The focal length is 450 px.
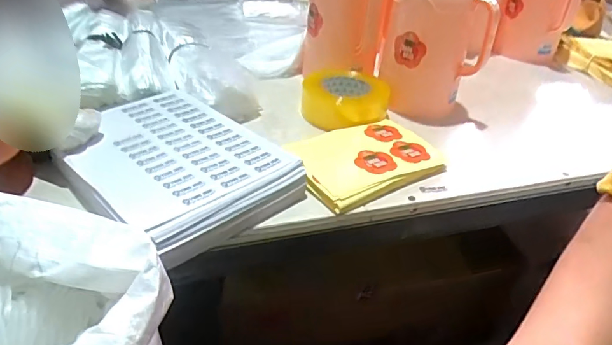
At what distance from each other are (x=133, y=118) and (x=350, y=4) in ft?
1.324

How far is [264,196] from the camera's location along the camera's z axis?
1.658ft

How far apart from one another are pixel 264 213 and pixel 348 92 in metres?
0.341

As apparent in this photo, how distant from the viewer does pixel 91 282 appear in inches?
13.70

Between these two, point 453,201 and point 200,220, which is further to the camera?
point 453,201

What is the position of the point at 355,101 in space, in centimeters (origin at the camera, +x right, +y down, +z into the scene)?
(7.8, -11.2, 71.2)

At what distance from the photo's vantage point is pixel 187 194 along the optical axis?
0.479 m

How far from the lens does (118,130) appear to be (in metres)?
0.589

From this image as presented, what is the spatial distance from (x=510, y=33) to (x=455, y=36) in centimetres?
33.7

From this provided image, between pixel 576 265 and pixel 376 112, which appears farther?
pixel 376 112

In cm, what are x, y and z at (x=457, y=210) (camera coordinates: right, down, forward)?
(19.8, 5.0, 59.0)

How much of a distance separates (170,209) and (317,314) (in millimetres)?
423

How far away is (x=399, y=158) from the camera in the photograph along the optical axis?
1.981ft

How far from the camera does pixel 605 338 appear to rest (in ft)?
1.012

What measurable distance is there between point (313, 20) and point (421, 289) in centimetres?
51.7

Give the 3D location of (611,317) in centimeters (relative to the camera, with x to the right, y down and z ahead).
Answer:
(21.3, 10.1, 31.4)

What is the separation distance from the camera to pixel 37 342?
36.3 cm

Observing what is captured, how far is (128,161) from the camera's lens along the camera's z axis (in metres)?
0.526

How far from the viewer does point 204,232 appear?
45.3 centimetres

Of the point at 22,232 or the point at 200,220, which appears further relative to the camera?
the point at 200,220

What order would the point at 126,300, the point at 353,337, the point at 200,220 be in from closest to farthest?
1. the point at 126,300
2. the point at 200,220
3. the point at 353,337

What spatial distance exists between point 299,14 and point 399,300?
712mm

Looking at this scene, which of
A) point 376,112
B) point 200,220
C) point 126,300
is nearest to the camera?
point 126,300
